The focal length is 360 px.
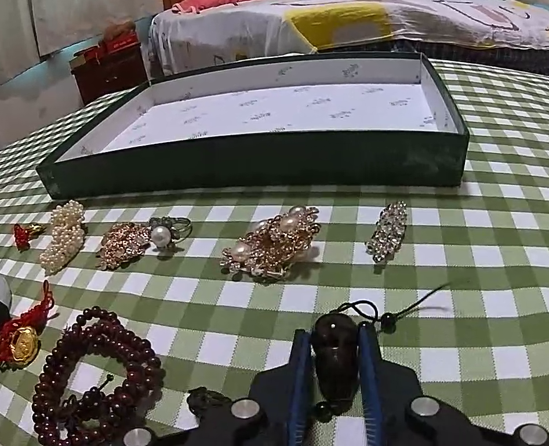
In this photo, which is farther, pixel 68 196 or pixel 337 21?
pixel 337 21

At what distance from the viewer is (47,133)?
0.50m

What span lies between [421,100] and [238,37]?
0.57 metres

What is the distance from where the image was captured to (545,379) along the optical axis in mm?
90

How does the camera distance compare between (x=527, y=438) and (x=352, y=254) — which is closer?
(x=527, y=438)

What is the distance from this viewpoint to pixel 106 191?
0.25 m

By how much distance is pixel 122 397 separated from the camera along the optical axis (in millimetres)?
106

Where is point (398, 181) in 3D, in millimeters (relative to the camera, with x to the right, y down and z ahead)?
(70, -24, 194)

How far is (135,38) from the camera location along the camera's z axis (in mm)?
1878

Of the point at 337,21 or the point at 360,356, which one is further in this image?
the point at 337,21

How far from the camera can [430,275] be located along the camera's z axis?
0.462ft

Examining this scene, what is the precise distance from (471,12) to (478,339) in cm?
102.9

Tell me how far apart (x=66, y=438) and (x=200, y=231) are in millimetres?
127

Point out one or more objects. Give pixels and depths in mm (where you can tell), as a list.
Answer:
- dark carved pendant [336, 355]: 108 mm
- long green tray [251, 169]: 212 mm
- dark red bead strand [94, 378]

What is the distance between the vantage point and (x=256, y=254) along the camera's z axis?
0.16 metres

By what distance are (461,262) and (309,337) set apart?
0.08 meters

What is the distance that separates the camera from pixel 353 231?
172mm

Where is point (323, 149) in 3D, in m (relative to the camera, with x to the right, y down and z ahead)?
(0.026, -0.040, 0.192)
